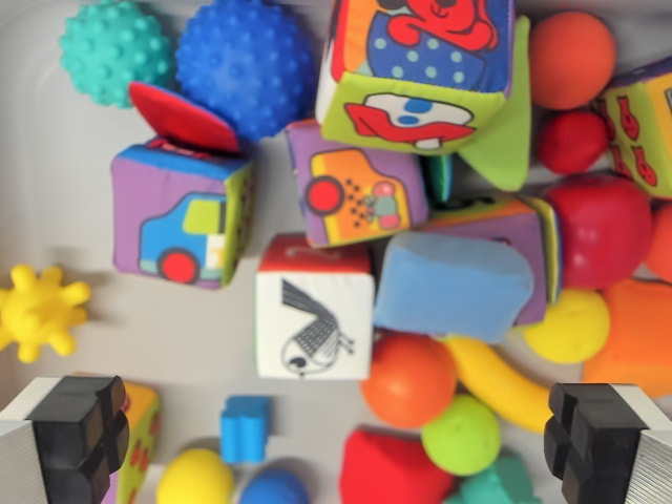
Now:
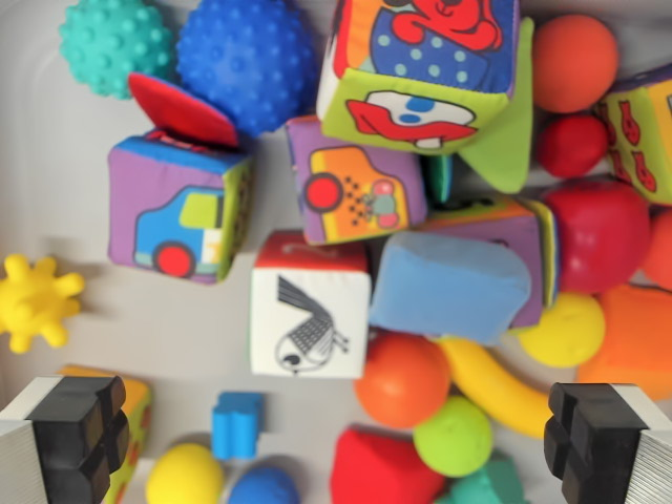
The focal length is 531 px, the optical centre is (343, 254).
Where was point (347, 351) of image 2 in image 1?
[352, 352]
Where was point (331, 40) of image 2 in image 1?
[328, 44]
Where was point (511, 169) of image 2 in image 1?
[511, 167]
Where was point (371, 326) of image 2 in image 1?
[375, 327]
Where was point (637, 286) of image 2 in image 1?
[641, 280]
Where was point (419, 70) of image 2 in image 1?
[416, 72]
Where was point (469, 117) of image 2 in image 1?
[467, 116]
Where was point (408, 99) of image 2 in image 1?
[406, 100]
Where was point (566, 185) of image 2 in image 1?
[567, 181]
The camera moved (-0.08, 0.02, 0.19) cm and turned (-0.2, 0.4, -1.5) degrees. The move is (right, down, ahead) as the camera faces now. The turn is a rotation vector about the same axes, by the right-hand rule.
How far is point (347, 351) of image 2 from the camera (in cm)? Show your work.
Same point in image 1: (352, 352)
Lens distortion: small
Without the rotation = (352, 352) rotated by (0.2, -0.4, 1.5) degrees = (346, 350)
Shift in x = 346 - 347 = -1 px, too small to triangulate
Estimated depth ~ 36.1 cm
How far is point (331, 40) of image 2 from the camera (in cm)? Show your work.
Same point in image 1: (328, 44)
Lens distortion: small
Without the rotation = (328, 44) rotated by (0.2, -0.4, 1.5) degrees = (330, 41)
Shift in x = 330 - 331 = -1 px, too small to triangulate
Estimated depth ~ 26.0 cm
